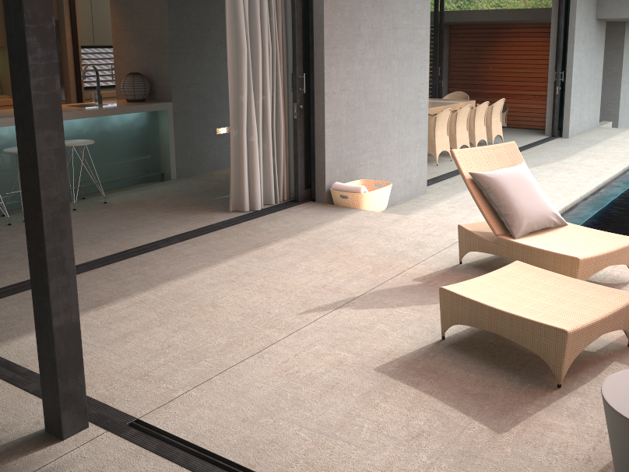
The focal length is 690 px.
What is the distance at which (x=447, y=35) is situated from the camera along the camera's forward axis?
18.9 m

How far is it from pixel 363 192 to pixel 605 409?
4.48 m

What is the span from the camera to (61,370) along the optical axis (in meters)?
2.82

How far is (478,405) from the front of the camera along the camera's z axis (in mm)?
3101

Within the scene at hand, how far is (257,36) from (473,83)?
545 inches

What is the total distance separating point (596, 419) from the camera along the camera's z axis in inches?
117

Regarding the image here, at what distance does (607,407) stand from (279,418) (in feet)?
4.45

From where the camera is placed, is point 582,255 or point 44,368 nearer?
point 44,368

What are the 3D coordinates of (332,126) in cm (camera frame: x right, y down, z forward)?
(17, -109, 677)

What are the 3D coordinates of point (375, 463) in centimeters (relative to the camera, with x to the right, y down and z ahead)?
(24, 87, 271)

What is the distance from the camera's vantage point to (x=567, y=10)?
12.9 meters

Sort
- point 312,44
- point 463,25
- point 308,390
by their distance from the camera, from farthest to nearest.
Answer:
point 463,25 > point 312,44 > point 308,390

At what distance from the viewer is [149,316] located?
4.16 m

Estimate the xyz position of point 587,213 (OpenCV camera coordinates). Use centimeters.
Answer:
(305, -25, 758)

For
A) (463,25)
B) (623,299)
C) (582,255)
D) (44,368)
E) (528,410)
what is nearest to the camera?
(44,368)

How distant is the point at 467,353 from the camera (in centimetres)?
360

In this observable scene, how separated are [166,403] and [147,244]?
2521 millimetres

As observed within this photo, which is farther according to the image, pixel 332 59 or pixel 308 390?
pixel 332 59

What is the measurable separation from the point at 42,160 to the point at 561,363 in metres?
2.39

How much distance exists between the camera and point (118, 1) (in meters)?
8.05

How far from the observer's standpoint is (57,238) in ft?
8.85

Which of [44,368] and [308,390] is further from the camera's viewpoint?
[308,390]

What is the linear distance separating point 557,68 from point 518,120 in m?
5.48
